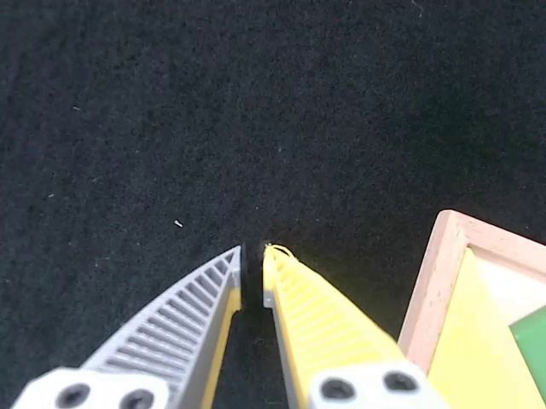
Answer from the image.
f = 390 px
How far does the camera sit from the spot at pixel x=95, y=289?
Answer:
13.6 cm
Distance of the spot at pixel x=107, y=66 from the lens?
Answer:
14.3 cm
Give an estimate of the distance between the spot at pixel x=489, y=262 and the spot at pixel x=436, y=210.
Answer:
2.5 cm
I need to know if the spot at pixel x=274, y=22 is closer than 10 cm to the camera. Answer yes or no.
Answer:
No
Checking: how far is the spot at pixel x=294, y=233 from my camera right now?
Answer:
14.3 cm
